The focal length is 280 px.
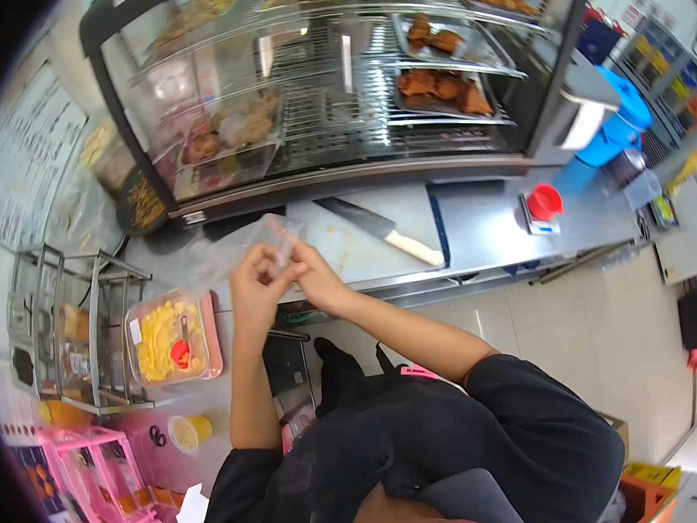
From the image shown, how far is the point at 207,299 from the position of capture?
601 mm

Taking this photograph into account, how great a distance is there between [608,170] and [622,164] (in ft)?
0.254

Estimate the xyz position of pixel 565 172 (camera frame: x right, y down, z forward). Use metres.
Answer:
(0.746, -0.323, 0.726)

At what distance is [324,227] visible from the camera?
2.106 feet

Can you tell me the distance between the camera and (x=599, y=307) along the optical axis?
126.6cm

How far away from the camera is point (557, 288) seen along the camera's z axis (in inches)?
55.68

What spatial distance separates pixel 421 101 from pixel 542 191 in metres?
0.390

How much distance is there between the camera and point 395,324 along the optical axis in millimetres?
323

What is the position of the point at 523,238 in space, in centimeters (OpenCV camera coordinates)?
(78.7, -11.0, 108.9)

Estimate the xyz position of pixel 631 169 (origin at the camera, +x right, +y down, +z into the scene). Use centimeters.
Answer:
(109.1, -38.2, 62.2)

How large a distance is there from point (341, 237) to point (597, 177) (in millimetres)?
958

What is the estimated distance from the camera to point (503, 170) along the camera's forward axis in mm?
603

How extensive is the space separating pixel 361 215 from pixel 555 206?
0.514 metres

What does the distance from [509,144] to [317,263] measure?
610 mm

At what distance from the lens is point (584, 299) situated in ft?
4.388

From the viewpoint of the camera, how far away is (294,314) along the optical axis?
108.8cm

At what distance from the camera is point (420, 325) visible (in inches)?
12.77
